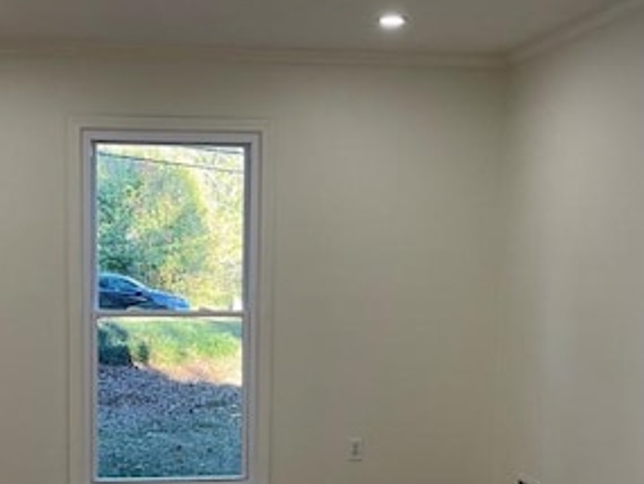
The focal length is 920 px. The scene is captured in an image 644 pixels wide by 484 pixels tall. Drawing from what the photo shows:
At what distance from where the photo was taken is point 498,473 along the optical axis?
5041 millimetres

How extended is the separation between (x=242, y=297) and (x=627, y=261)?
77.1 inches

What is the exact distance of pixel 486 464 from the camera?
16.8 ft

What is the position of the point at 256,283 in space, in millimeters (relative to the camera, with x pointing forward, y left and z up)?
(4855, 352, -225)

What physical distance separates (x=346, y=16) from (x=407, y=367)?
6.24 ft

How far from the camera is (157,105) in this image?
474 centimetres

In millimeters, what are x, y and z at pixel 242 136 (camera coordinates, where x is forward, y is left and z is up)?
(4865, 422, 544)

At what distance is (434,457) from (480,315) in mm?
822

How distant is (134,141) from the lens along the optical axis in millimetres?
4774

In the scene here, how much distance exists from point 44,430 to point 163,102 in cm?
180

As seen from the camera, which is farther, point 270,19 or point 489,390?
point 489,390

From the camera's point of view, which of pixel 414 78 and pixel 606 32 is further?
pixel 414 78

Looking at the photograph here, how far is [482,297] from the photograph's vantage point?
513cm

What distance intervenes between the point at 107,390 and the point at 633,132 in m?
2.80

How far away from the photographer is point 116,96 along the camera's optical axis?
4.70 meters

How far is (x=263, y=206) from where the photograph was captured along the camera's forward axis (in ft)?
15.9

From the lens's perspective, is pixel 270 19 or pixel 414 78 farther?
pixel 414 78

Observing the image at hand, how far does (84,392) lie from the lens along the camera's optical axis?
15.2 ft

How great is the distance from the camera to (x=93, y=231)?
15.4ft

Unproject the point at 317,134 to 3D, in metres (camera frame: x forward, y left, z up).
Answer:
(4.93, 0.03, 0.56)

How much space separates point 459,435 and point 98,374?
201 cm
